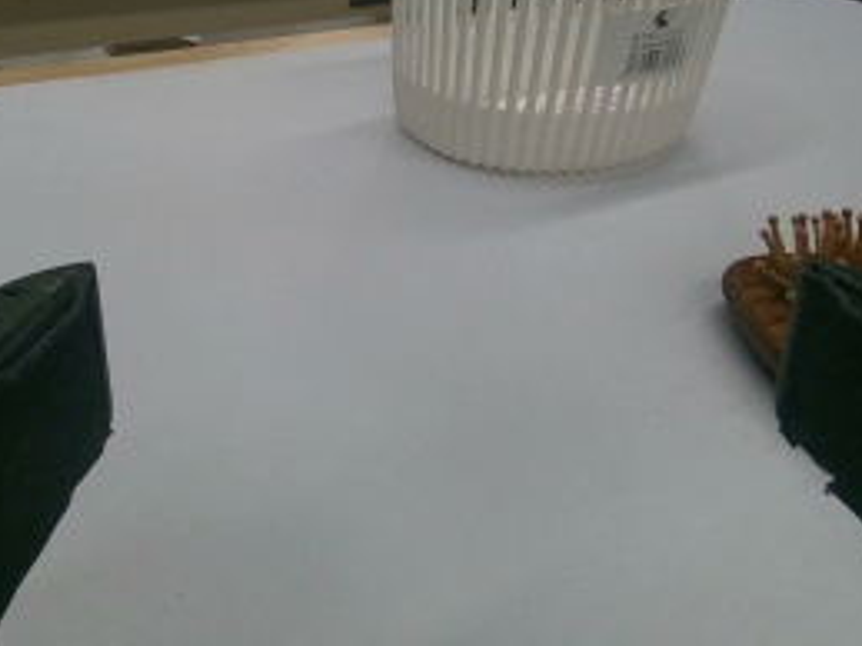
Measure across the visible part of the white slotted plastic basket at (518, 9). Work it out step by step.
Actual size ≈ 13.6 cm
Endpoints: (394, 9), (723, 9)
Size in the image = 723 - 394 = 329 px
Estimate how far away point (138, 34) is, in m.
1.419
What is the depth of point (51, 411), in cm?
7.5
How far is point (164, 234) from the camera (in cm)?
26.9
